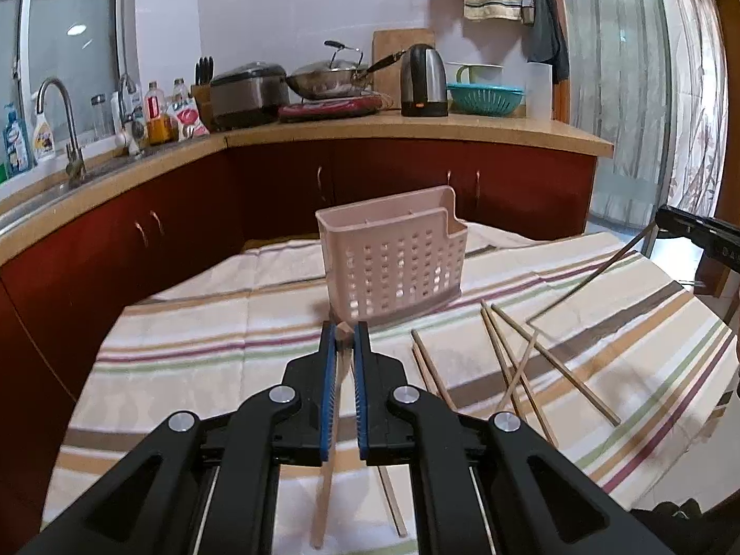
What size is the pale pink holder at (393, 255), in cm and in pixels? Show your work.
True size ≈ 15.4 cm
Opposite edges: (385, 197), (408, 317)
Size in pixels = sqrt((408 - 385)^2 + (317 - 197)^2) = 122 px
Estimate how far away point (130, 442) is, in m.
0.245
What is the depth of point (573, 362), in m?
0.300
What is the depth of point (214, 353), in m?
0.373
